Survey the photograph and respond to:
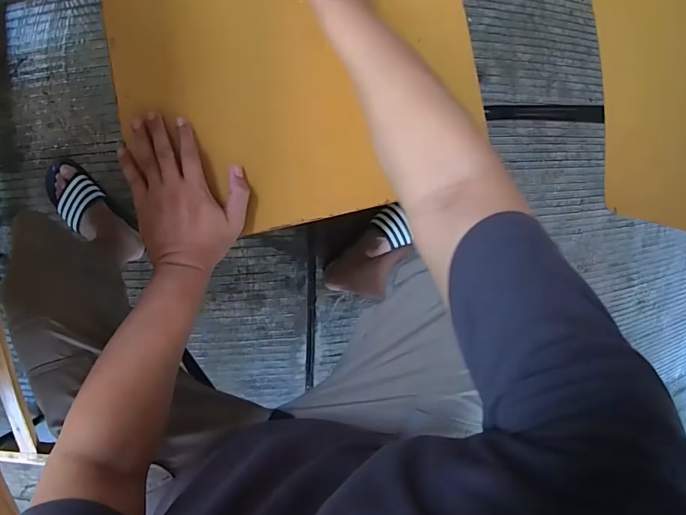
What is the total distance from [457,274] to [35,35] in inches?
36.65

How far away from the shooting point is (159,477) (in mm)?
431

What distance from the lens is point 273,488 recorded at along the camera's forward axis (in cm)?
30.5

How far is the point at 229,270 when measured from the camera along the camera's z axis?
956mm

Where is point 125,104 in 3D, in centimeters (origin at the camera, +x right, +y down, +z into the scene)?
(-23.2, -16.6, 44.1)

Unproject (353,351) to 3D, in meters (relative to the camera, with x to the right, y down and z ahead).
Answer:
(0.016, 0.118, 0.577)

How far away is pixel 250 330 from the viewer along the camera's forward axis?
3.340ft

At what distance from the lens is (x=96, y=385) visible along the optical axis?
0.313 meters

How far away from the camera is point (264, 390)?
1058 millimetres

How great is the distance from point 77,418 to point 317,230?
28.79 inches

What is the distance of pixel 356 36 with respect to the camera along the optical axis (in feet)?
1.251

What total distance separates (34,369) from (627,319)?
1.521 m

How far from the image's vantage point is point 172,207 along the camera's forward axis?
1.472 feet

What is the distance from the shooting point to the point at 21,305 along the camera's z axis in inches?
15.43

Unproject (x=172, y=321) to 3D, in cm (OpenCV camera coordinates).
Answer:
(-15.5, 6.1, 40.4)
